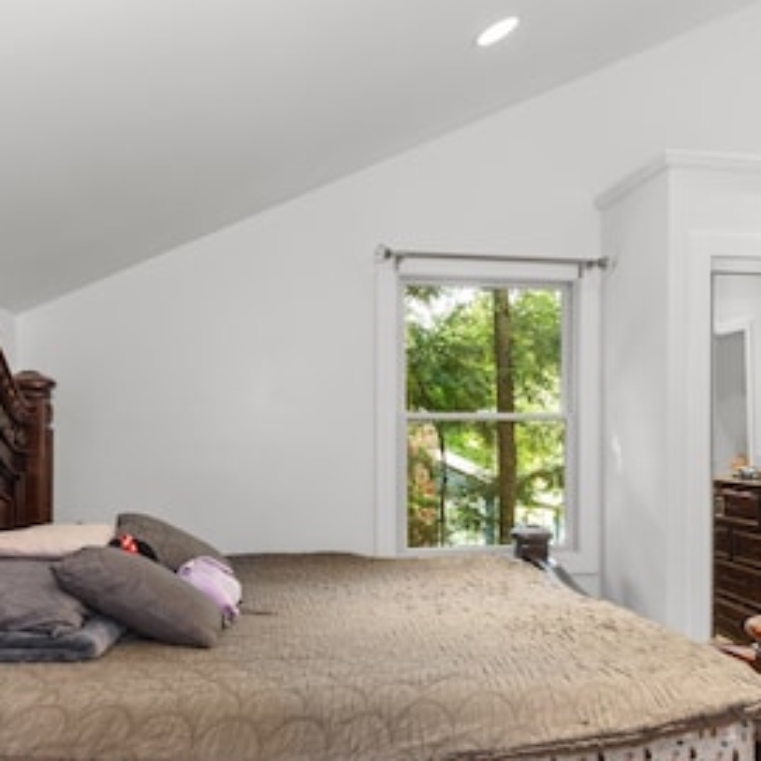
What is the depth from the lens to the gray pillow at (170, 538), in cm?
302.1
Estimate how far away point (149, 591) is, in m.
2.105
